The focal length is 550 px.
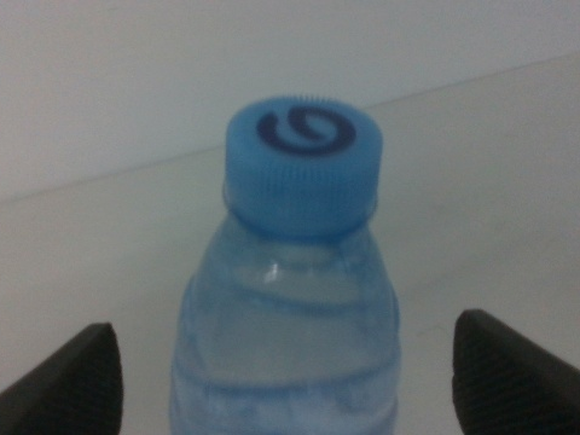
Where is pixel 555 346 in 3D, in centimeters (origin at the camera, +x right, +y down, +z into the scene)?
(13.8, 6.7, 29.3)

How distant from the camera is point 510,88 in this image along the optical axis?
1.923 feet

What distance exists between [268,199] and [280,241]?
0.138ft

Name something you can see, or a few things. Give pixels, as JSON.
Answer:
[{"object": "bottle", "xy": [290, 301]}]

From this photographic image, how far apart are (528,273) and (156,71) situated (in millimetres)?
267

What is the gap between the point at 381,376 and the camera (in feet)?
0.884

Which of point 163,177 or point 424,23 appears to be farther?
point 424,23

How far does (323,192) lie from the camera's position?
397mm

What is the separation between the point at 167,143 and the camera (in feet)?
1.309

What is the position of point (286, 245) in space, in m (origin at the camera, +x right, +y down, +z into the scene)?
(-0.002, 0.018, 0.352)

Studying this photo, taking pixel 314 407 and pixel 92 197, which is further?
pixel 92 197

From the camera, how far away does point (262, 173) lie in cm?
39.8

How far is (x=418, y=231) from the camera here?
1.208 ft

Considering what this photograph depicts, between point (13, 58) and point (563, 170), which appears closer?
point (13, 58)

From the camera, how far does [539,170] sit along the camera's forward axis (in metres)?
0.446

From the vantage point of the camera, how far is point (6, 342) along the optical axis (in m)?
0.268

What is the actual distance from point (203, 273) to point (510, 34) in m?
0.408

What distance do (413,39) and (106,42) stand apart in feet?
0.884
